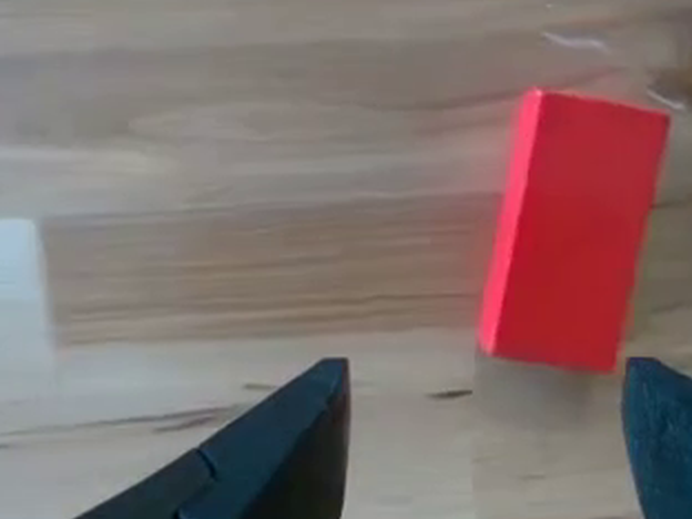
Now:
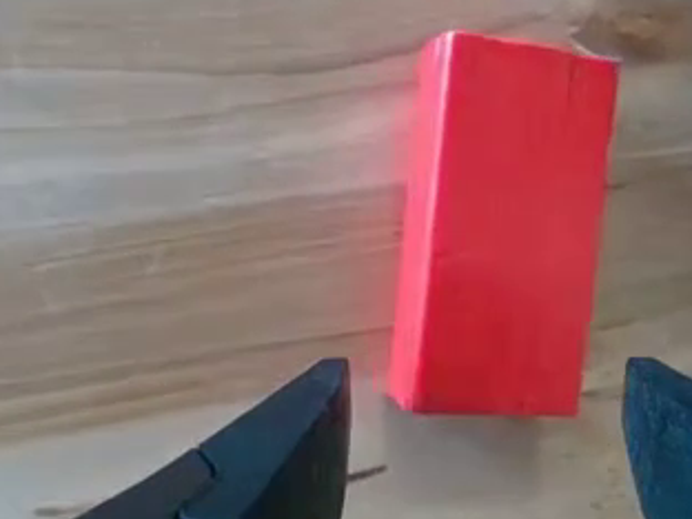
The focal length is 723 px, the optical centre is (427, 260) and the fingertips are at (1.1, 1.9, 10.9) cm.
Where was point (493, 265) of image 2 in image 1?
[557, 261]
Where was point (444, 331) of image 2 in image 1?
[516, 305]
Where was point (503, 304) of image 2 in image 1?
[562, 289]
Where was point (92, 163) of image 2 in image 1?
[296, 164]
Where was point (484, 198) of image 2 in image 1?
[554, 210]
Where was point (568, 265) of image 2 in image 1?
[614, 266]
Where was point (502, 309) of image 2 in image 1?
[561, 293]
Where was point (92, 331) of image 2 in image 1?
[286, 274]
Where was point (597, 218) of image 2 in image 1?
[641, 232]
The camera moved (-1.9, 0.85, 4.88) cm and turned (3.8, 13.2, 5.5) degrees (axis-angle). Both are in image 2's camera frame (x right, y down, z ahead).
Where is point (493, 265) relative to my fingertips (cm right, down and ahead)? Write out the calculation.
In image 1: (557, 261)
Lens distortion: small
Corrected for the turn = (557, 261) rotated by (-3.8, -13.2, -5.5) degrees = (391, 304)
Parallax in x = 391 − 493 = -102 px
Pixels from centre = 391 − 427 = -36 px
Depth = (focal length × move right − pixels from centre × move ahead) ÷ parallax = (723 × (-1.9) − (-36) × 4.88) ÷ (-102) = (-1373.7 − (-175.68)) ÷ (-102) = -1198.02 ÷ (-102) = 11.7 cm
Right of the camera = (x − centre x) × depth ÷ focal length = (493 − 427) × 11.7 ÷ 723 = 1.1 cm
Down from the camera = (y − centre y) × depth ÷ focal length = (265 − 260) × 11.7 ÷ 723 = 0.1 cm
From the fingertips = (right, down, depth) − fingertips = (1.1, 0.1, 11.7) − (1.1, 1.9, 10.9) = (0.0, -1.8, 0.8) cm
Between the fingers? maybe
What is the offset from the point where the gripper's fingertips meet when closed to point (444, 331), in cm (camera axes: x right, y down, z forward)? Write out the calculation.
In image 1: (516, 305)
Lens distortion: small
Corrected for the turn = (516, 305) rotated by (-3.8, -13.2, -5.5) degrees = (355, 353)
Parallax in x = 355 − 444 = -89 px
Pixels from centre = 355 − 427 = -72 px
Depth = (focal length × move right − pixels from centre × move ahead) ÷ parallax = (723 × (-1.9) − (-72) × 4.88) ÷ (-89) = (-1373.7 − (-351.36)) ÷ (-89) = -1022.34 ÷ (-89) = 11.5 cm
Right of the camera = (x − centre x) × depth ÷ focal length = (444 − 427) × 11.5 ÷ 723 = 0.3 cm
Down from the camera = (y − centre y) × depth ÷ focal length = (331 − 260) × 11.5 ÷ 723 = 1.1 cm
From the fingertips = (right, down, depth) − fingertips = (0.3, 1.1, 11.5) − (1.1, 1.9, 10.9) = (-0.8, -0.8, 0.6) cm
Between the fingers? maybe
